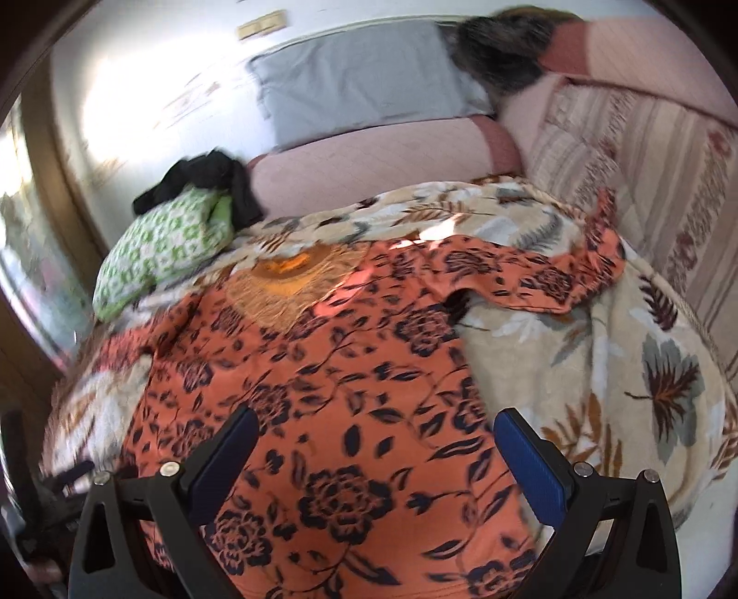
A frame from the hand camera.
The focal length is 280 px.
The camera sees the spot at x=264, y=279 at a depth of 495mm.
The distance of the floral blanket located at x=599, y=349 from the spot at x=333, y=231 is about 534mm.
Along the camera's viewing axis, the spot at x=421, y=290 is 364mm out.
In the comparison between the floral blanket located at x=599, y=349 and the spot at x=157, y=387, the closer to the camera is the floral blanket located at x=599, y=349.
Seen from the camera, the spot at x=437, y=322 lies at a depth of 323mm.
